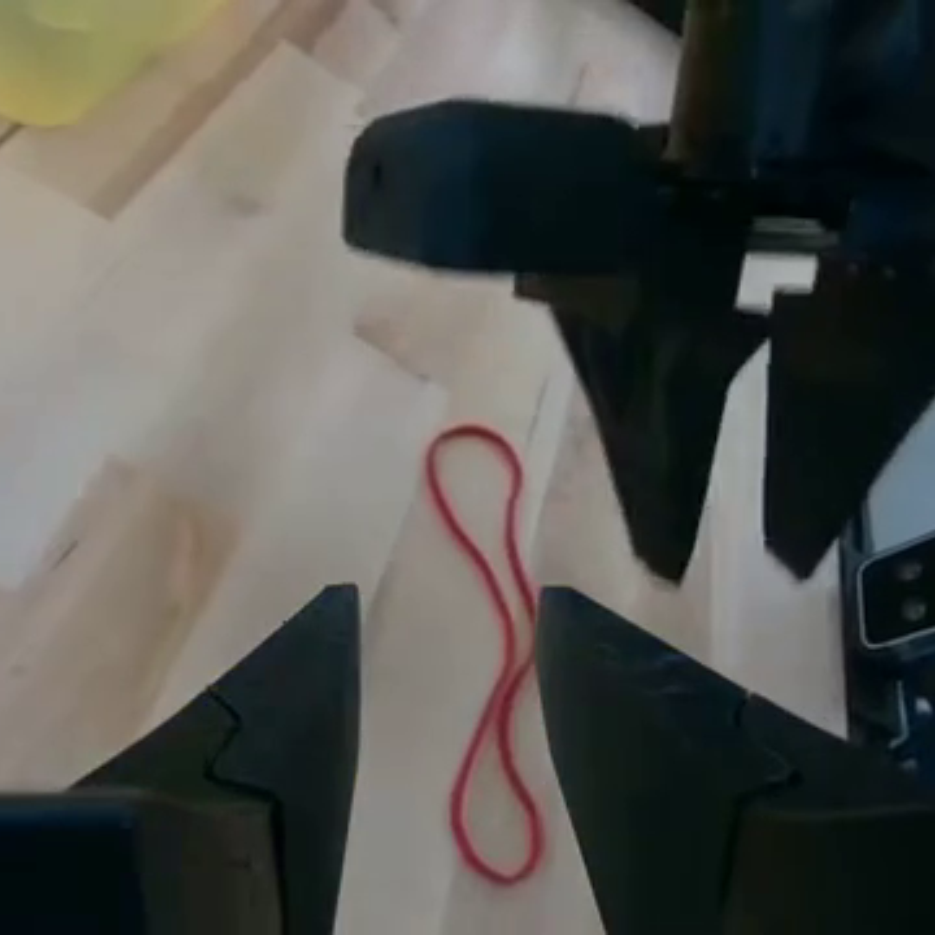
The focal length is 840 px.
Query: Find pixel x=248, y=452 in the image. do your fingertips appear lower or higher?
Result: lower
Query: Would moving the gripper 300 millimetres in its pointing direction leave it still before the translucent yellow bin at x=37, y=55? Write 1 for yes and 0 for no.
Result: 0
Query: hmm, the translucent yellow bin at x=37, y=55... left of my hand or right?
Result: left
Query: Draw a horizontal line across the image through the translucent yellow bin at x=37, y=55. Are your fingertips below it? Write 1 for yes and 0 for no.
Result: 1
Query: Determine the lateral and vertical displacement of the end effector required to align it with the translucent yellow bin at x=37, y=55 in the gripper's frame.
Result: left: 116 millimetres, up: 89 millimetres
